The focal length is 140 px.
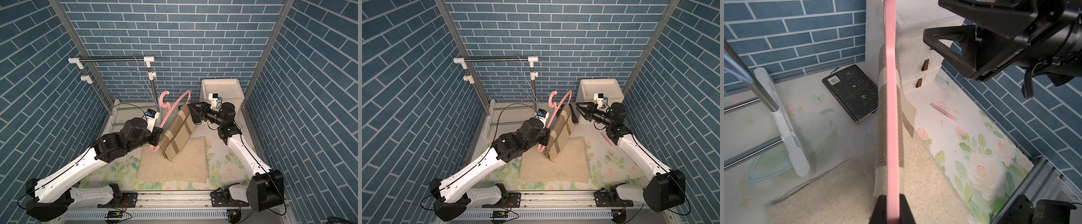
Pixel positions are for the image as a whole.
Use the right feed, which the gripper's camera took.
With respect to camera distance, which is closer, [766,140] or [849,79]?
[766,140]

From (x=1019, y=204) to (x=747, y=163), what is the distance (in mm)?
778

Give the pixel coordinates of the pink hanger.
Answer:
[891,114]

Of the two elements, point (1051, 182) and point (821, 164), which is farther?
point (1051, 182)

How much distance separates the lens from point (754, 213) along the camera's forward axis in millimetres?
271

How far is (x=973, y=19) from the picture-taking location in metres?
0.136

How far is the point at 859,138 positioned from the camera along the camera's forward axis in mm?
425

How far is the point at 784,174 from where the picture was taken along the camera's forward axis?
1.064 feet

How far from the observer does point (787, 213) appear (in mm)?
282

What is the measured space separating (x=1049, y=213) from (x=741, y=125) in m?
0.803

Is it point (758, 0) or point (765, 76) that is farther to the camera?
point (765, 76)

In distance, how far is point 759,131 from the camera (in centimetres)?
36.1

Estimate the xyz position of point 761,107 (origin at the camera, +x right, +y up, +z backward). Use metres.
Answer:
(-0.443, 0.013, -0.395)

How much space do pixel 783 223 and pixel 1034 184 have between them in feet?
2.469

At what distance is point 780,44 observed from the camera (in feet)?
1.391

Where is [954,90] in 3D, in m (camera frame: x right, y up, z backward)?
(0.235, 0.091, -0.668)

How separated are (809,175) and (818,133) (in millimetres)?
112

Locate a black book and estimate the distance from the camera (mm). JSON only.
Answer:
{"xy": [852, 93], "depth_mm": 484}

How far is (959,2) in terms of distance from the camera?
13.0cm
